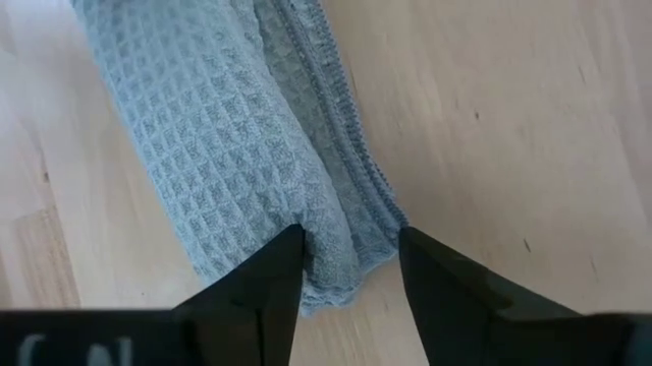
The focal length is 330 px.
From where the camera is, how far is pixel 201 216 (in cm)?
11.2

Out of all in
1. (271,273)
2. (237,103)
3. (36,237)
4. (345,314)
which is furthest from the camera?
(36,237)

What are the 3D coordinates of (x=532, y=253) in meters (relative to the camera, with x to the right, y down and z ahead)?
(0.072, 0.024, 0.114)

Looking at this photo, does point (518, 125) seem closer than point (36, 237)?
Yes

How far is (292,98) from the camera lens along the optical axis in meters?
0.115

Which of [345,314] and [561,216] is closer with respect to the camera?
[561,216]

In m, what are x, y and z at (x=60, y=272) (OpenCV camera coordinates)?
(-0.146, 0.049, 0.182)

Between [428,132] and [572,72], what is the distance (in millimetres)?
49

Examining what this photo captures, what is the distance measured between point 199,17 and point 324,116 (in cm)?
5.1

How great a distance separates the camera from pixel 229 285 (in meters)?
0.064

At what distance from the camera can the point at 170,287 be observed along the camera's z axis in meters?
0.159

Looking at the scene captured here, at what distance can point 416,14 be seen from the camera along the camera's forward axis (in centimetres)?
12.1

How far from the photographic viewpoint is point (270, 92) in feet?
0.342

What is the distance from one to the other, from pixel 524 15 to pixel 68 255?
23.9cm

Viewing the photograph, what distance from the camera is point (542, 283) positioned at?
0.113 meters

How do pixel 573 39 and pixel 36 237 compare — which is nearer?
pixel 573 39

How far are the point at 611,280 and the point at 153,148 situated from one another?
0.528 feet

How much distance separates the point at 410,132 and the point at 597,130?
0.195 ft

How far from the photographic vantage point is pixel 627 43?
0.340 ft

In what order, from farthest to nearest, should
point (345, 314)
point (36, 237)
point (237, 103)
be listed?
point (36, 237) → point (345, 314) → point (237, 103)

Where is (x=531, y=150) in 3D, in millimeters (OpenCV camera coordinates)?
(71, -11, 113)

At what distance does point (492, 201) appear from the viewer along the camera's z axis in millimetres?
117
